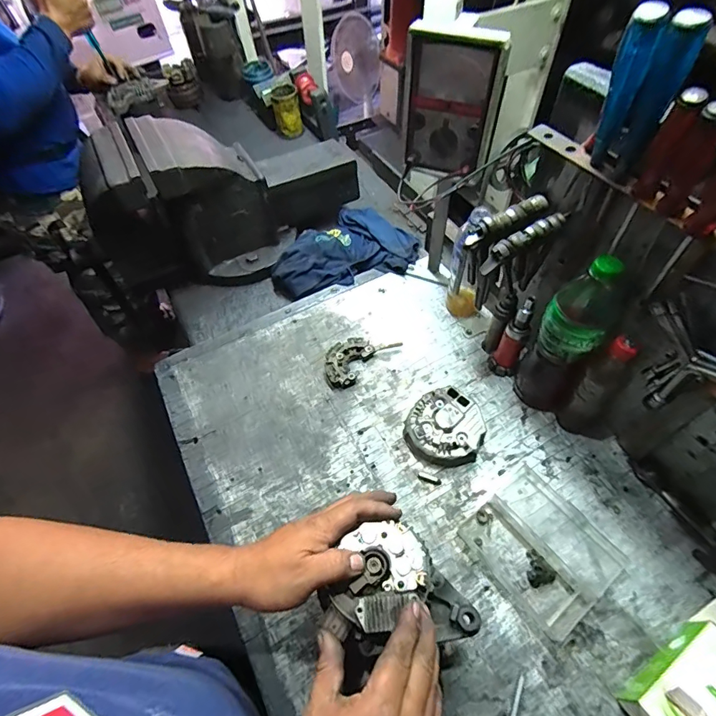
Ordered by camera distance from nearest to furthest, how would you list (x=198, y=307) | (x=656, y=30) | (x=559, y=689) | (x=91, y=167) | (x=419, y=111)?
(x=656, y=30), (x=559, y=689), (x=419, y=111), (x=91, y=167), (x=198, y=307)

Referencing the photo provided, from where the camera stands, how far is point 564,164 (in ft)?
1.654

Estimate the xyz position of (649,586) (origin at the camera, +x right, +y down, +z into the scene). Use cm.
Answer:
(35.7, 28.0, 51.7)

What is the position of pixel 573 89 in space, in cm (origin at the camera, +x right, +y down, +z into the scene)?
(23.0, -28.6, 45.0)

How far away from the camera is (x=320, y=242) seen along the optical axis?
872 mm

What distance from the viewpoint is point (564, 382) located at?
1.945 ft

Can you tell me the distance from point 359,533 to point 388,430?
246mm

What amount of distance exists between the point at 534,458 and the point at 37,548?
23.17 inches

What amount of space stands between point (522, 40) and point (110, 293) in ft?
4.244

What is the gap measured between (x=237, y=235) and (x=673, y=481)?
0.829m

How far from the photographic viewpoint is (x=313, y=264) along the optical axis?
853 millimetres

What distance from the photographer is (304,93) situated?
1.143m

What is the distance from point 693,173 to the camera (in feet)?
1.159

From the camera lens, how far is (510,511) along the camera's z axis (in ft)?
1.869

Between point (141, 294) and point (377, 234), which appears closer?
point (377, 234)

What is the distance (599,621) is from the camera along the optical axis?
0.501 meters

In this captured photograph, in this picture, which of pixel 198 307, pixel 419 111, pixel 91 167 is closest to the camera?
pixel 419 111

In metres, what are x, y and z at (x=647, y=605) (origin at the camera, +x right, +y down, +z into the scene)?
(0.347, 0.296, 0.505)

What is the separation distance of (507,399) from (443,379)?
105 millimetres

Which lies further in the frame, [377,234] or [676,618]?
[377,234]

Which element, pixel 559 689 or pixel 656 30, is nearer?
pixel 656 30

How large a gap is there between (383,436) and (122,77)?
110.0 centimetres

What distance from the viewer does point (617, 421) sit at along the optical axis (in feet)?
1.941
